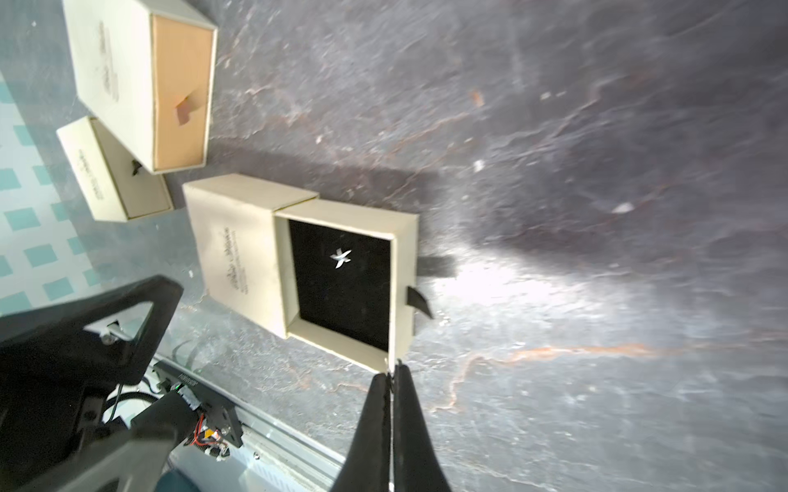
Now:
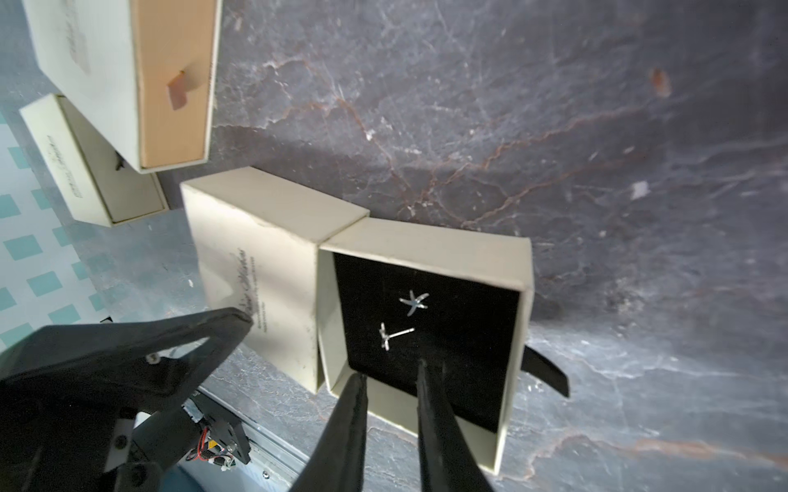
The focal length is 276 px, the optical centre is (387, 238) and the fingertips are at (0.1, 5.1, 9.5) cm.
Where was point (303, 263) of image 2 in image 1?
[265, 227]
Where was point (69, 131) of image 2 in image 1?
[98, 145]
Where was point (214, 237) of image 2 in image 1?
[206, 221]
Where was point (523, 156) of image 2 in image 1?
[412, 148]
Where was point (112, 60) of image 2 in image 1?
[136, 91]
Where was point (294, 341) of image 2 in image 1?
[264, 294]
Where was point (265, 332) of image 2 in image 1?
[246, 294]
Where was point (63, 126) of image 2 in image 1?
[93, 141]
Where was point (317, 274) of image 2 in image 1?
[274, 235]
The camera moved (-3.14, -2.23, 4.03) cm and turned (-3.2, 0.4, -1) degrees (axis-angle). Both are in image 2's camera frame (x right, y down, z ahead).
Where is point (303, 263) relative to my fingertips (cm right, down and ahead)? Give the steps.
In image 1: (265, 227)
Lens distortion: small, but non-square pixels can throw off triangulation
Depth: about 10.1 cm
Right of the camera = (x - centre x) * depth / focal length = (303 - 387) * 10.1 / 276 = -3.1 cm
Down from the camera = (y - centre y) * depth / focal length = (263 - 238) * 10.1 / 276 = 0.9 cm
Offset = (right, down, depth) - fingertips = (-3.1, 0.9, 10.1) - (0.1, 5.1, 9.5) = (-3.2, -4.2, 0.6) cm
Between the fingers? no
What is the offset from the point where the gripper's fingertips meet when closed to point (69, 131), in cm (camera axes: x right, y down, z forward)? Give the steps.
In image 1: (98, 145)
Lens distortion: small
With the camera's turn undone = (98, 145) rotated by (3.2, -0.4, 1) degrees = (90, 121)
Parallax in x = 90 - 69 = 21 px
Pixels from centre = 90 - 387 = -297 px
Depth = (focal length * move right - pixels from centre * move ahead) / parallax = (276 * (-3.14) - (-297) * 4.03) / 21 = (-866.64 - (-1196.91)) / 21 = 330.27 / 21 = 15.7 cm
Right of the camera: about -18.2 cm
Down from the camera: about -5.6 cm
Offset = (right, down, depth) - fingertips = (-18.2, -5.6, 15.7) - (0.1, 5.1, 9.5) = (-18.3, -10.7, 6.2) cm
Between the fingers? no
